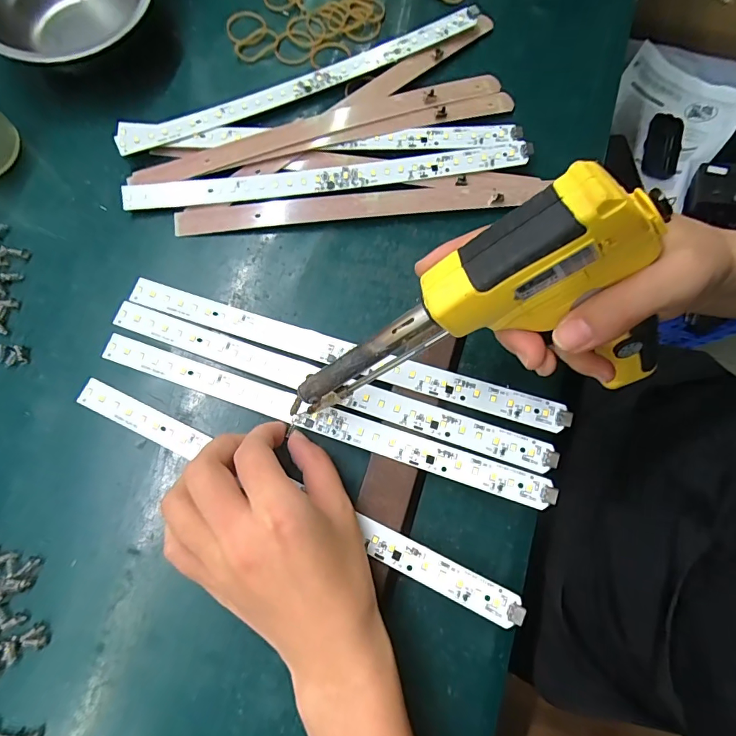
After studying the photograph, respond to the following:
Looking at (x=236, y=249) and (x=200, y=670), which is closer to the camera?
(x=200, y=670)

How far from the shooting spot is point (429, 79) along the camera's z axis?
0.33 meters

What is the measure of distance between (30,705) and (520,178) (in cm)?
44.3

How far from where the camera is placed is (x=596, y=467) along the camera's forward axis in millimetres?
354

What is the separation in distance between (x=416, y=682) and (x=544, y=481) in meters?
0.13

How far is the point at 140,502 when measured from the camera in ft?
0.86

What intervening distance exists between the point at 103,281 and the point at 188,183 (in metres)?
0.09

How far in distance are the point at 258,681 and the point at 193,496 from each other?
0.395 feet

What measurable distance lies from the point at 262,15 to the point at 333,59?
0.07 meters

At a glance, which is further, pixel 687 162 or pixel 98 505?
pixel 687 162

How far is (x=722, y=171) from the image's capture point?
0.70 m

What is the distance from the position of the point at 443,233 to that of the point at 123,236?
8.79 inches

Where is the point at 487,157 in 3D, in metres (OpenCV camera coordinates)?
(0.086, -0.152, 0.315)

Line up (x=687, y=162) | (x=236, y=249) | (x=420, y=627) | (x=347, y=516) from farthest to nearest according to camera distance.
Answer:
(x=687, y=162) > (x=236, y=249) > (x=420, y=627) > (x=347, y=516)

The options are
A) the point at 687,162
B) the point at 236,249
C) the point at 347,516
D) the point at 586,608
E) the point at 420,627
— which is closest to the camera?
the point at 347,516

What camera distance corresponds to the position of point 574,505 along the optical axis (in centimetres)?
35.9

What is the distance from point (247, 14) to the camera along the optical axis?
1.173 feet

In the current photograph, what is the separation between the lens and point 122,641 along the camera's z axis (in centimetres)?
24.6

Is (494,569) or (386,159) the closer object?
(494,569)

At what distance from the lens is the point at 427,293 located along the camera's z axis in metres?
0.19

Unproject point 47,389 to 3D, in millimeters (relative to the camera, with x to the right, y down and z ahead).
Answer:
(-202, 14, 276)

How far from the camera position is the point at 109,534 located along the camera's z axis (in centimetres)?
25.9

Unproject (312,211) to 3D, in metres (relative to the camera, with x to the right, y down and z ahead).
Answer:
(-0.039, -0.109, 0.305)
